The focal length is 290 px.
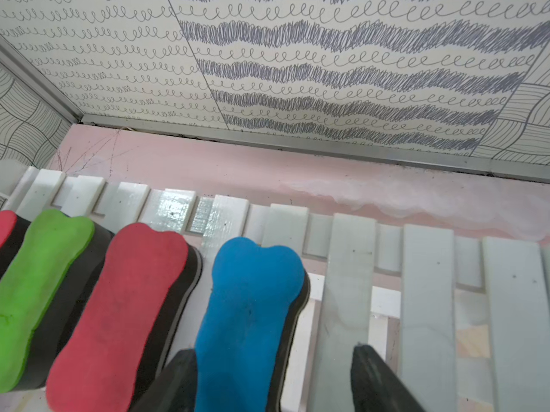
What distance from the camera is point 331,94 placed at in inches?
16.20

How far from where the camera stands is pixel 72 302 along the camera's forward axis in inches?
5.10

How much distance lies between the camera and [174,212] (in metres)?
0.153

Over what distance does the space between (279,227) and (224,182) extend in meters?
0.368

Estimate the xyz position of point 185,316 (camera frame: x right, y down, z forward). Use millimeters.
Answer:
(-40, 46, 130)

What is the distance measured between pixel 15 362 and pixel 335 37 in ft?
1.217

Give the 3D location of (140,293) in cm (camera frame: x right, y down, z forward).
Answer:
(-5.5, 3.3, 11.8)

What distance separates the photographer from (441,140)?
43.2 cm

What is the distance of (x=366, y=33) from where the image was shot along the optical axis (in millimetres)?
320

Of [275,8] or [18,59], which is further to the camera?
[18,59]

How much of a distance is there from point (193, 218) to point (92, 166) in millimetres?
523

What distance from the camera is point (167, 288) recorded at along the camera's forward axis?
4.60 inches

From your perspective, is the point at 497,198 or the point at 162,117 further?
the point at 162,117

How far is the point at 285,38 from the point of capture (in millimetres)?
354

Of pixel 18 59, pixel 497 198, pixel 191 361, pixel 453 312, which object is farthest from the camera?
pixel 18 59

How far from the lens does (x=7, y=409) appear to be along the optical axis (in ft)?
1.338

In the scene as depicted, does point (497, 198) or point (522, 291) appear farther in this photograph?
point (497, 198)

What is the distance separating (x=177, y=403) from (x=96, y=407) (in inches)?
1.85

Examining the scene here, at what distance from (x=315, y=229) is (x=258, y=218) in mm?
29

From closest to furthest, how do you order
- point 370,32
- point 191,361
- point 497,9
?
point 191,361
point 497,9
point 370,32

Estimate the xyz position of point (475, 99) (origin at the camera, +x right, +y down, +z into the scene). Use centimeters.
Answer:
(24.8, -12.3, 35.6)

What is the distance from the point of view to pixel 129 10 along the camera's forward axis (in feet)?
1.241

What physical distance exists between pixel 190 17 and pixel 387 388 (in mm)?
416
